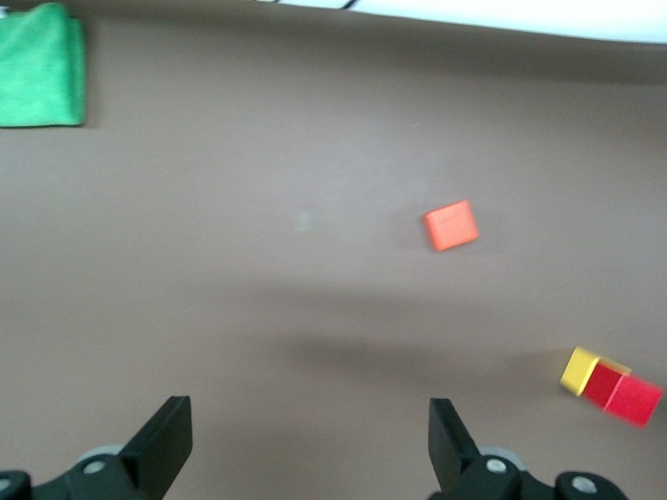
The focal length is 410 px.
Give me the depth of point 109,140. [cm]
54.9 cm
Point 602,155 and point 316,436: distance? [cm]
53.5 cm
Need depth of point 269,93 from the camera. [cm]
53.3 cm
